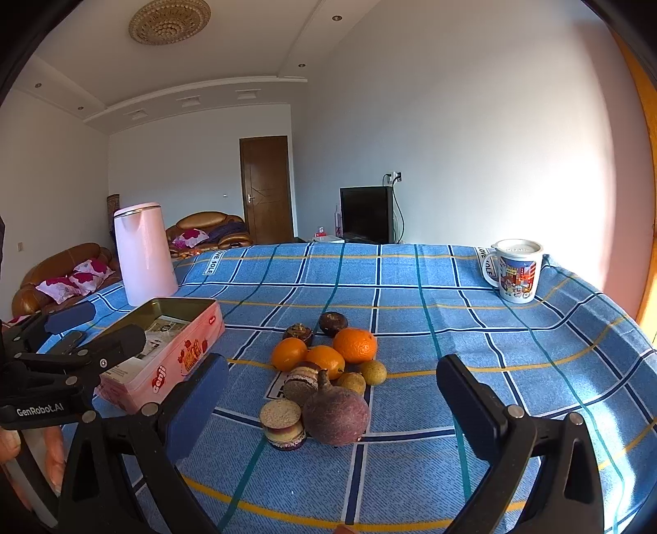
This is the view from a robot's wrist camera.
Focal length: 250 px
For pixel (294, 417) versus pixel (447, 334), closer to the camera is pixel (294, 417).
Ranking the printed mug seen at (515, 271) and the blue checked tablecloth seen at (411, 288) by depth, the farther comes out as the blue checked tablecloth.
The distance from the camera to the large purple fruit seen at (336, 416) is 15 cm.
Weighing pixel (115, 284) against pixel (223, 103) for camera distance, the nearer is pixel (115, 284).
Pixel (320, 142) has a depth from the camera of 293 cm.
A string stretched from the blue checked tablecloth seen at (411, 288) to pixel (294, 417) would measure 34 cm.
